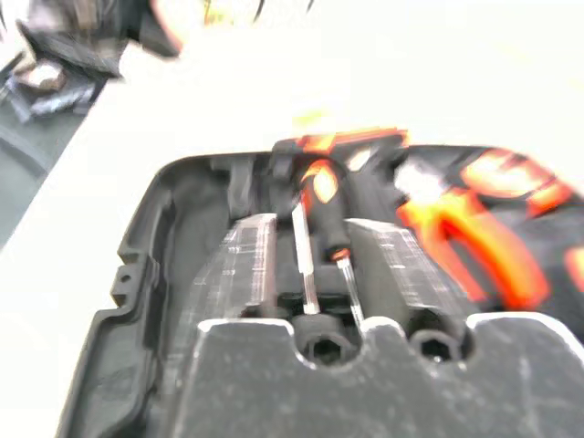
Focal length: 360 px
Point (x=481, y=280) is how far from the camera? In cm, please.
19.2cm
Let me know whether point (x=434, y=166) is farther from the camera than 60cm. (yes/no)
no
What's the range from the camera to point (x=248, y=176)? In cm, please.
25.4cm
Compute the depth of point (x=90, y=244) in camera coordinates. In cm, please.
23.6cm
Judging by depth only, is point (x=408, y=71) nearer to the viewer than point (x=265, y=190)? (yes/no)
no
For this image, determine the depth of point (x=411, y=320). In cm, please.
6.6cm
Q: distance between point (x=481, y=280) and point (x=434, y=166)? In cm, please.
10.5cm
